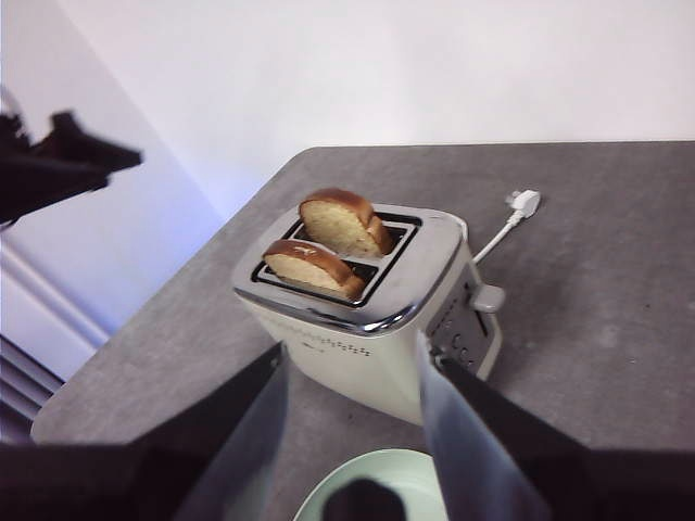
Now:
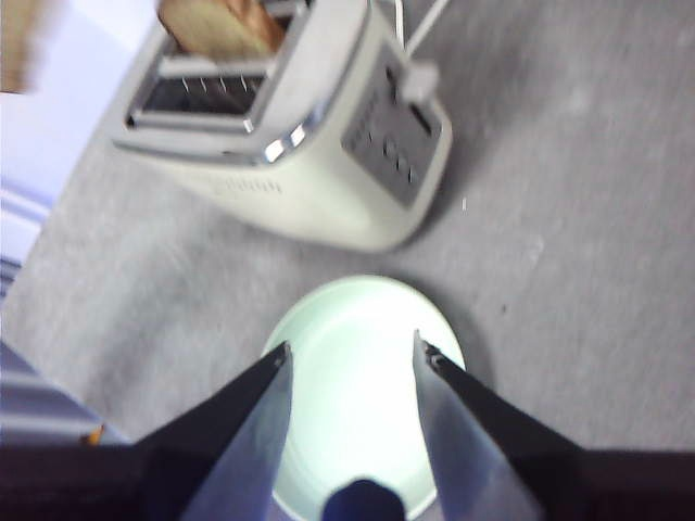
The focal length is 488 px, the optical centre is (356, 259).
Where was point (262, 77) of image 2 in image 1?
[373, 270]
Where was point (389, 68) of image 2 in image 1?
[467, 283]
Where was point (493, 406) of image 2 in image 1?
on the gripper
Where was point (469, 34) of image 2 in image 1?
[520, 267]
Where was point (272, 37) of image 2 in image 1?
[382, 243]
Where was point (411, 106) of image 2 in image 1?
[476, 312]
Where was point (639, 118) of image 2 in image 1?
[657, 362]
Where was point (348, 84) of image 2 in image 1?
[439, 289]
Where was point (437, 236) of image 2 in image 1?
hidden
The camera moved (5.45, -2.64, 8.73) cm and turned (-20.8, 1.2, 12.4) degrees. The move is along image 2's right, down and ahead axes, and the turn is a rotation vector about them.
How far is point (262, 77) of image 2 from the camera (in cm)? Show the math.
Same point in image 1: (373, 270)
Lens distortion: small
Corrected for the turn = (373, 270) rotated by (20.8, -1.2, -12.4) degrees = (345, 84)
Parallax in x = 345 − 262 = 83 px
Pixels from centre = 345 − 356 = -11 px
Depth = (focal length × move right − pixels from centre × move ahead) / parallax = (488 × 5.45 − (-11) × 8.73) / 83 = (2659.6 − (-96.03)) / 83 = 2755.63 / 83 = 33.2 cm
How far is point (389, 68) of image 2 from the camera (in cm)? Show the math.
Same point in image 1: (467, 283)
Lens distortion: small
Corrected for the turn = (467, 283) rotated by (20.8, -1.2, -12.4) degrees = (445, 77)
Parallax in x = 445 − 389 = 56 px
Pixels from centre = 445 − 356 = 89 px
Depth = (focal length × move right − pixels from centre × move ahead) / parallax = (488 × 5.45 − 89 × 8.73) / 56 = (2659.6 − 776.97) / 56 = 1882.63 / 56 = 33.6 cm
